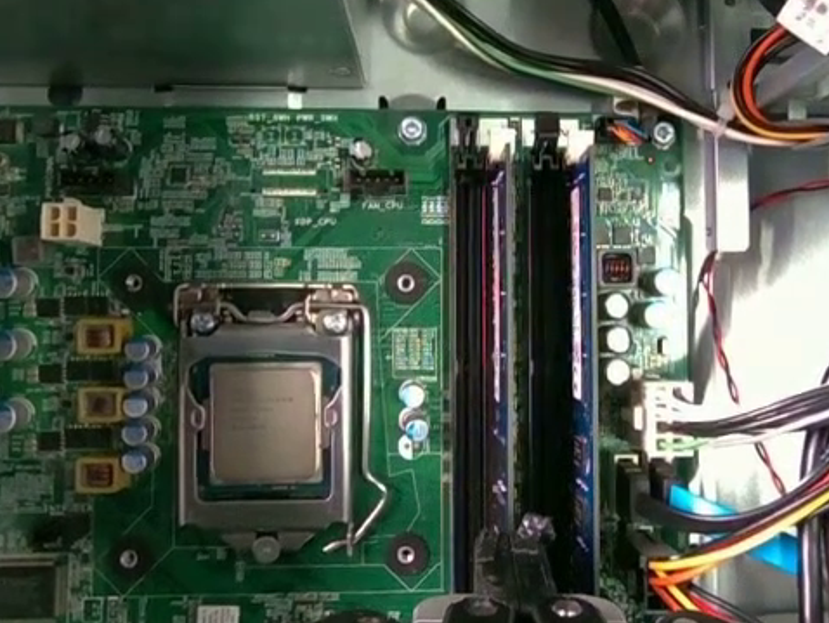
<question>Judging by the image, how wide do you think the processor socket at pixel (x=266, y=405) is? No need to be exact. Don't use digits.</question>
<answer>three centimetres</answer>
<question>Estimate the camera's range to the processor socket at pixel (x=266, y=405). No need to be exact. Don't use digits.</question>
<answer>eighteen centimetres</answer>
